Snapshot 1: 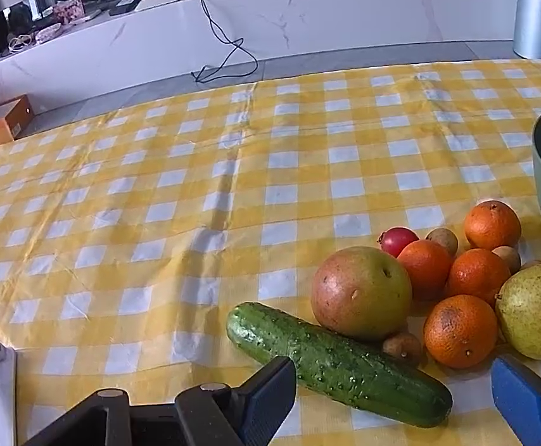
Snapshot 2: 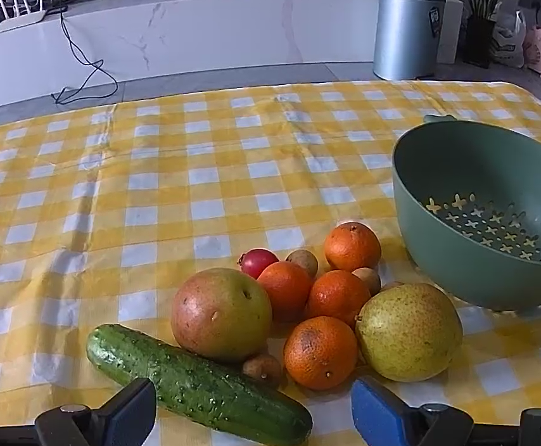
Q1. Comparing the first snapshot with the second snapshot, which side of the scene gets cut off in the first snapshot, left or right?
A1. right

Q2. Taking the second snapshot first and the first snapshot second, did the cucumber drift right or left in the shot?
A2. right

